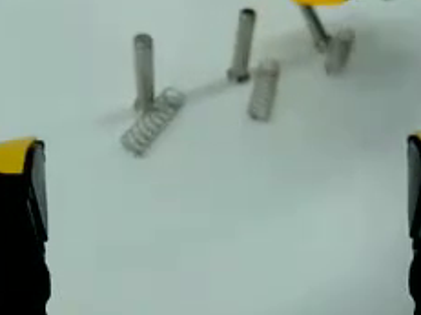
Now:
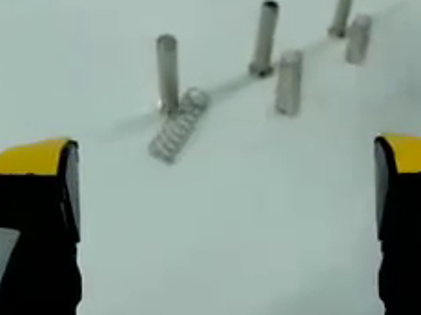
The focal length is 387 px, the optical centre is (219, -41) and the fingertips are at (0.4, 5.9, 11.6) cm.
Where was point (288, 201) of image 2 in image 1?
[255, 202]
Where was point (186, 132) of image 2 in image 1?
[158, 129]
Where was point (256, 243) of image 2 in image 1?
[218, 239]
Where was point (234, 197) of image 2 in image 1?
[200, 194]
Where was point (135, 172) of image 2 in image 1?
[109, 164]
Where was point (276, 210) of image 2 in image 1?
[241, 209]
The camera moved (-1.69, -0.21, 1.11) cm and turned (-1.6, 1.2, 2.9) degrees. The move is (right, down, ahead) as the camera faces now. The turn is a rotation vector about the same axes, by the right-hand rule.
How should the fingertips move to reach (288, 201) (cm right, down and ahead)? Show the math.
Match in image 1: (255, 202)
Lens distortion: too large to triangulate
Estimated depth ≈ 17.6 cm
Right of the camera ≈ 3.7 cm
Down from the camera ≈ 13.0 cm
Offset = (right, down, depth) − fingertips = (3.7, 13.0, 17.6) − (0.4, 5.9, 11.6) = (3.3, 7.1, 6.0) cm
Would the fingertips close on that exact spot? no
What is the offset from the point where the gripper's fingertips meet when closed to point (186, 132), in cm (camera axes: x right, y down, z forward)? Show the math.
Match in image 1: (158, 129)
Lens distortion: large, but it has little effect on this depth
Corrected for the turn = (158, 129) rotated by (1.6, -1.2, -2.9) degrees = (159, 120)
Parallax in x = 159 − 186 = -27 px
Pixels from centre = 159 − 219 = -60 px
Depth = (focal length × move right − pixels from centre × move ahead) ÷ parallax = (387 × (-1.69) − (-60) × 1.11) ÷ (-27) = (-654.03 − (-66.6)) ÷ (-27) = -587.43 ÷ (-27) = 21.8 cm
Right of the camera ≈ -2.0 cm
Down from the camera ≈ 10.5 cm
Offset = (right, down, depth) − fingertips = (-2.0, 10.5, 21.8) − (0.4, 5.9, 11.6) = (-2.4, 4.6, 10.2) cm
Would the fingertips close on that exact spot? no
